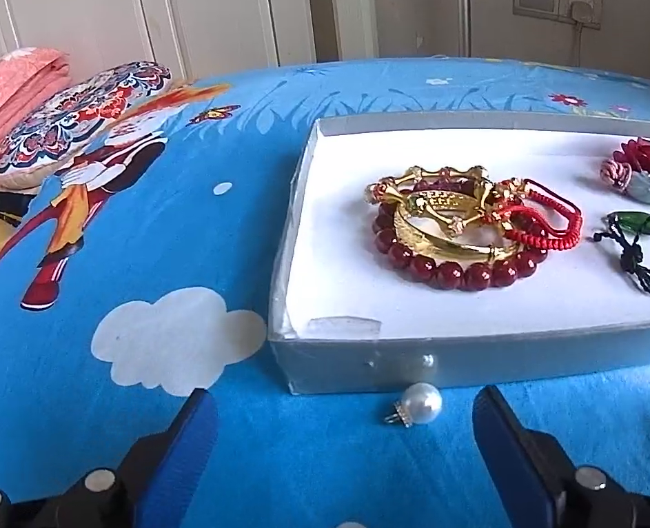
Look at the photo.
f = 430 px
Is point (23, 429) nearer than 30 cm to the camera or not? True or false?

True.

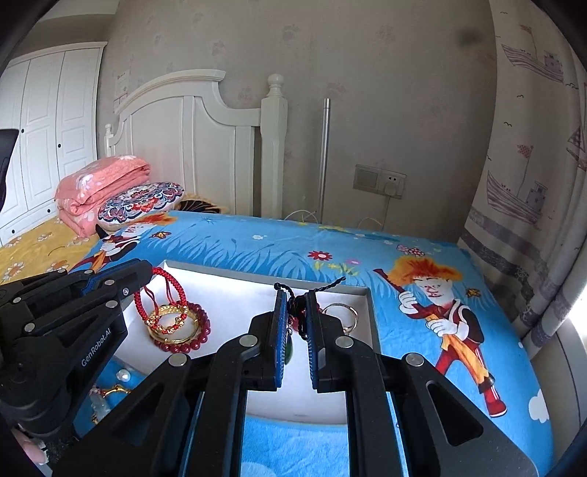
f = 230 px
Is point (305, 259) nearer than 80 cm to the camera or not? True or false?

True.

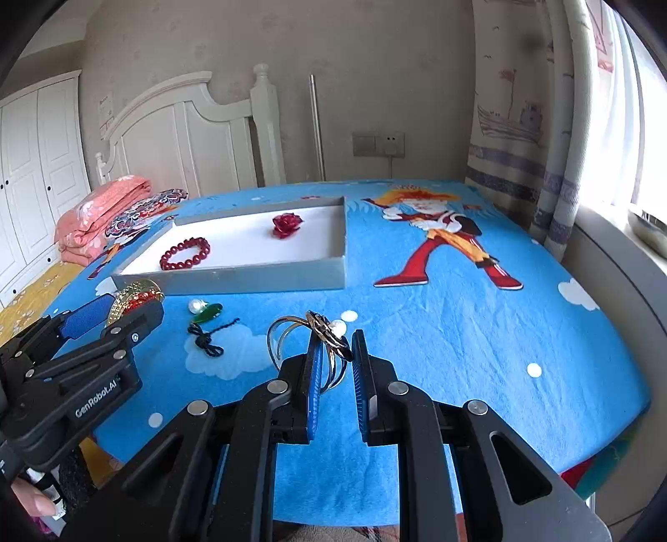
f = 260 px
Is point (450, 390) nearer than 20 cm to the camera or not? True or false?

True.

